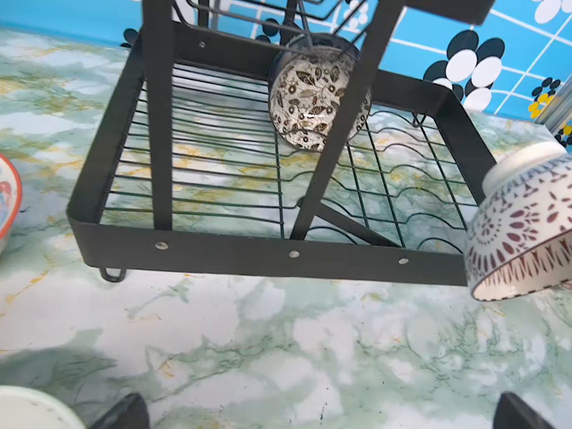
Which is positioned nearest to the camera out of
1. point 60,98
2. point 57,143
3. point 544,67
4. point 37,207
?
point 37,207

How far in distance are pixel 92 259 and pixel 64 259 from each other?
5.3cm

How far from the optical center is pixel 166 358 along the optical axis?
0.268 meters

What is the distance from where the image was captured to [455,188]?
45.6cm

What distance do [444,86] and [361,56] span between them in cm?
38.8

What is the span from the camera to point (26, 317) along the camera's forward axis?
0.873ft

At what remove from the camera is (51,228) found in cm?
31.1

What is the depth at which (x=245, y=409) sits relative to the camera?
25.7 cm

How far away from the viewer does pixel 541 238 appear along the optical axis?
0.143 m

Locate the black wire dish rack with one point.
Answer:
(256, 253)

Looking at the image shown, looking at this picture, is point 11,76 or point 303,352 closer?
point 303,352

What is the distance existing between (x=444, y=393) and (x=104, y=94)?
455 millimetres

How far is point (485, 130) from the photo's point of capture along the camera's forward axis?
1.966 ft

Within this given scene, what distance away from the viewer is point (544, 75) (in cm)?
63.5

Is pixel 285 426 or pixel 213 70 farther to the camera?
pixel 213 70

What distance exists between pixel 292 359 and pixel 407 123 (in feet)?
1.267

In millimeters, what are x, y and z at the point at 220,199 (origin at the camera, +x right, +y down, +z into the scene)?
(-64, -15, 368)

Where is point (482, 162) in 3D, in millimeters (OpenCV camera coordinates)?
(240, -59, 416)
